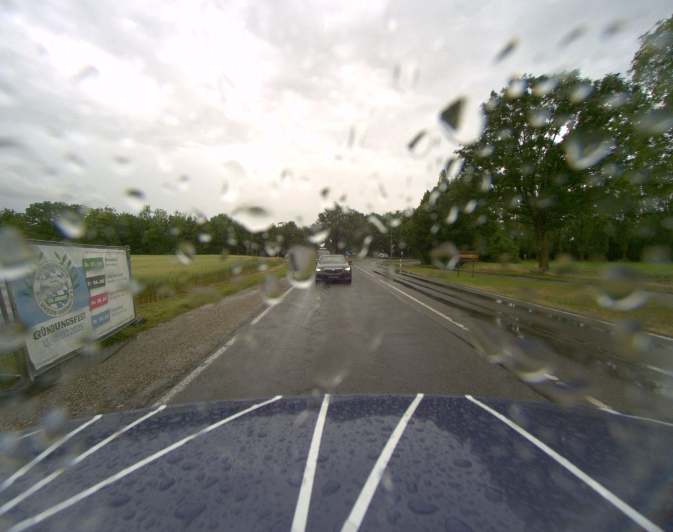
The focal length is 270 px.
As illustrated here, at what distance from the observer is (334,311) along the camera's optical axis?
785cm

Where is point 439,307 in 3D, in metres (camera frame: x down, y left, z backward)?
(1.26, -3.18, -8.65)

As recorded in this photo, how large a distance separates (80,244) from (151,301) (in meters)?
91.8

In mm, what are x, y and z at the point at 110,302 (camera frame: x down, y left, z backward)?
(747, 4683, -5543)

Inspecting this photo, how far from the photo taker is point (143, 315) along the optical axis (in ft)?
26.9

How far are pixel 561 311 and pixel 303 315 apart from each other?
766cm

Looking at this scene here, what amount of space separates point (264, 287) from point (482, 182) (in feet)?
62.6

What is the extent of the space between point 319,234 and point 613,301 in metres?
50.8

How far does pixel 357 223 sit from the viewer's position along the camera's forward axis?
6405 centimetres

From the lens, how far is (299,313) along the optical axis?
764 cm

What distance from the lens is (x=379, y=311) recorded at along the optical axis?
7.84m

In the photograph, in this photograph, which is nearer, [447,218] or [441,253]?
[447,218]

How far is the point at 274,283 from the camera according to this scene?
16070 millimetres

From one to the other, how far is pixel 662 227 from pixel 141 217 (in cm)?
13904

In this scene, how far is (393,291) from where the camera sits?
463 inches

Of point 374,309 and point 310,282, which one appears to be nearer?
point 374,309

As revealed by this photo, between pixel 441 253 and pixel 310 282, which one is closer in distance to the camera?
pixel 310 282

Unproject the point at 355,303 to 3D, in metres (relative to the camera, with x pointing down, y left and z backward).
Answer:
(1.24, -0.61, -9.17)

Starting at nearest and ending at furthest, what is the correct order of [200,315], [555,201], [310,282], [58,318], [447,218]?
[58,318] < [200,315] < [310,282] < [555,201] < [447,218]

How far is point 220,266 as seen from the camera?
18.3 m

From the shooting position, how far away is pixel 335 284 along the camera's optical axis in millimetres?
14442

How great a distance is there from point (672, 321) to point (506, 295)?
14.9 feet

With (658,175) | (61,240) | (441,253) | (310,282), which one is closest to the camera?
(658,175)
